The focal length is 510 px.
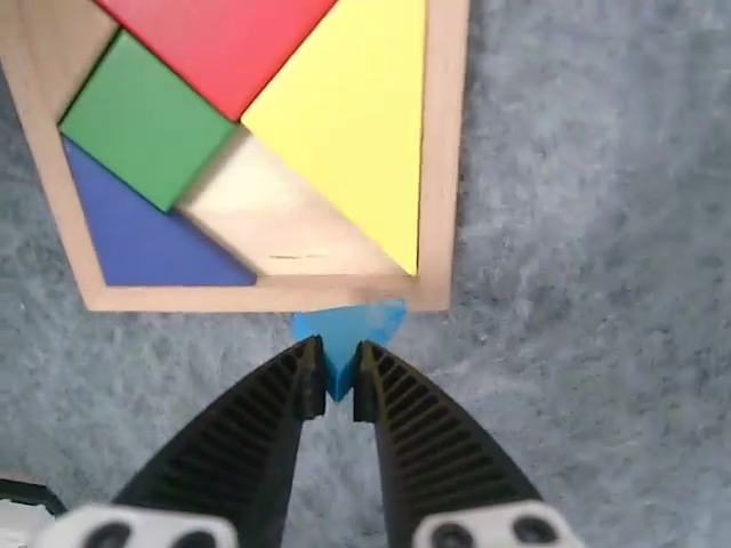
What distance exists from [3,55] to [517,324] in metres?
0.171

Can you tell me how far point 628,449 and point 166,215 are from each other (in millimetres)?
192

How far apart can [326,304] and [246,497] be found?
0.092 m

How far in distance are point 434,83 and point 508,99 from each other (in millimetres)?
24

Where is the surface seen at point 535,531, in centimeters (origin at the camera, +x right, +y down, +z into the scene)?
(2.3, 3.7, 7.4)

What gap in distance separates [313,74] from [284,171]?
0.031 metres

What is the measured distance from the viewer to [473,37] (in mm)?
137

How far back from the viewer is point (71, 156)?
0.147m

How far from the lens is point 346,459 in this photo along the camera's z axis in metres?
0.213

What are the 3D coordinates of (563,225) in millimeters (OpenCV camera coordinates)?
(58, -15, 161)

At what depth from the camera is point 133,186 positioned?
15.0 centimetres

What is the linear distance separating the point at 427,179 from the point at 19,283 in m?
0.144

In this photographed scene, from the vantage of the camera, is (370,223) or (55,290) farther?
(55,290)

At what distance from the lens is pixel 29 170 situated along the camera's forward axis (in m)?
0.159

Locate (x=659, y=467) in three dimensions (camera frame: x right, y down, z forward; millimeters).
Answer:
(114, 78, 209)

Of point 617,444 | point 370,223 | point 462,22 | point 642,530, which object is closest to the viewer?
point 462,22

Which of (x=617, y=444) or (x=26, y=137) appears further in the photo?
(x=617, y=444)

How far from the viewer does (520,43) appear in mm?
137

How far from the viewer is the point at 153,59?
132mm

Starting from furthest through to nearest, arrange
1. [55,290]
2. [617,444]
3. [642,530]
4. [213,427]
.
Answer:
[642,530] → [617,444] → [55,290] → [213,427]

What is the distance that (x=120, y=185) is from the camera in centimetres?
15.0

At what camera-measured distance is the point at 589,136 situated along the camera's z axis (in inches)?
5.83

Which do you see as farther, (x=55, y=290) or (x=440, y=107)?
(x=55, y=290)
